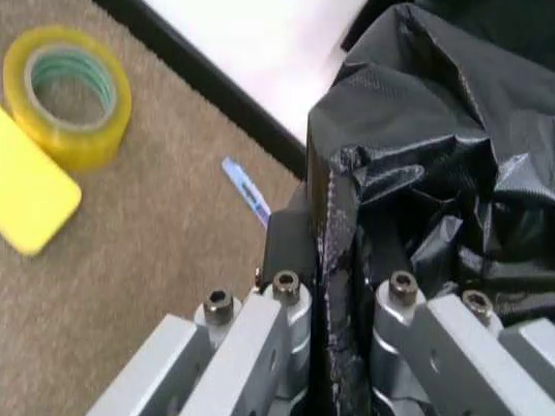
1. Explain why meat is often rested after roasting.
Resting lets the juices settle so the meat stays moist when it is cut.
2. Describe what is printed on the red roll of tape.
The tape roll is yellow, not red.
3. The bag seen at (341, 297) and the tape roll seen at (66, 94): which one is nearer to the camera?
the bag
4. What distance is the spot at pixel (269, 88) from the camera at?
around 49.5 cm
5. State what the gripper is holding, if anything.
Shiny black plastic, like a bag.
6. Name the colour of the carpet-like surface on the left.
Brown.
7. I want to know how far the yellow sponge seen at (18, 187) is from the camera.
around 34.2 cm
